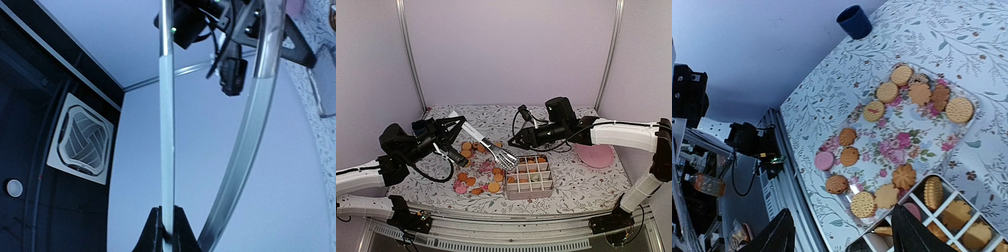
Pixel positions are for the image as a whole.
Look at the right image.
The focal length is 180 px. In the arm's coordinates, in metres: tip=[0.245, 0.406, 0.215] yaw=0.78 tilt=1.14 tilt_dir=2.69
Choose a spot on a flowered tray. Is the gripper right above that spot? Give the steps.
Flowered tray: pixel (899, 141)
Going straight down, the gripper lands at: (920, 217)
Error right in the image ≈ -0.015 m
Error up in the image ≈ 0.137 m
Image right, in the arm's axes = (cos(yaw), sin(yaw)) = (cos(0.78), sin(0.78)) = (0.711, 0.703)
Image up, in the arm's axes = (-sin(yaw), cos(yaw)) = (-0.703, 0.711)
Move = error right · image right + error up · image up = -0.015 · (0.711, 0.703) + 0.137 · (-0.703, 0.711) = (-0.107, 0.087) m
New position = tip + move = (0.245, 0.406) + (-0.107, 0.087) = (0.138, 0.493) m
Distance to move = √((-0.107)² + 0.087²) = 0.138 m
Lined up (within 0.02 m)? 0.138 ≥ 0.02, so no
